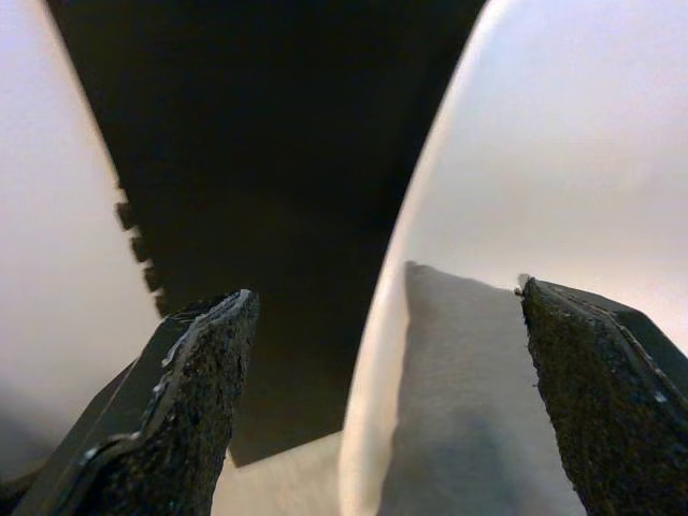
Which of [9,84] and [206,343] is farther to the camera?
[9,84]

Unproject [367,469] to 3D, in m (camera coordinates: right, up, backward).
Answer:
(0.016, -0.188, -0.382)

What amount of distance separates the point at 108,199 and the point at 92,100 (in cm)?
13.4

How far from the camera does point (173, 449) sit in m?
0.063

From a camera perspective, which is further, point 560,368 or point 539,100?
point 539,100

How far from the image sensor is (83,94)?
0.446 m

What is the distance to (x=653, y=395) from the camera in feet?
0.201

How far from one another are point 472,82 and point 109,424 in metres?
0.464

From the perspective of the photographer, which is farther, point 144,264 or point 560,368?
point 144,264

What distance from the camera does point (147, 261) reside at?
60.6cm

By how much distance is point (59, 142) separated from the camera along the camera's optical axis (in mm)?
476

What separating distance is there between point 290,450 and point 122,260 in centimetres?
54.5

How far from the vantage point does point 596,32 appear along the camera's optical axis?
1.376 ft

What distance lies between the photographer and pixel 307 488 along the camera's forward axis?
0.847m

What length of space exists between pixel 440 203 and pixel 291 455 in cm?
65.0

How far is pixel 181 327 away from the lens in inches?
2.96

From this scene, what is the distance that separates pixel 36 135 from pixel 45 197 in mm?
78

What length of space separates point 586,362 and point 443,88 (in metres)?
0.442

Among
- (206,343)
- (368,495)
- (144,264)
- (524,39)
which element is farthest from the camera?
(144,264)

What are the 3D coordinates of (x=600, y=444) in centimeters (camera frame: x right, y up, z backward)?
(4.2, -3.2, -7.2)

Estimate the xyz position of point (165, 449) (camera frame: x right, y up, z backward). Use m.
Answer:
(-0.026, -0.028, -0.062)

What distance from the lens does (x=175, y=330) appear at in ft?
0.243

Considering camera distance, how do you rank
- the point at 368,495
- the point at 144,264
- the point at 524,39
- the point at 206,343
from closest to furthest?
the point at 206,343 < the point at 368,495 < the point at 524,39 < the point at 144,264
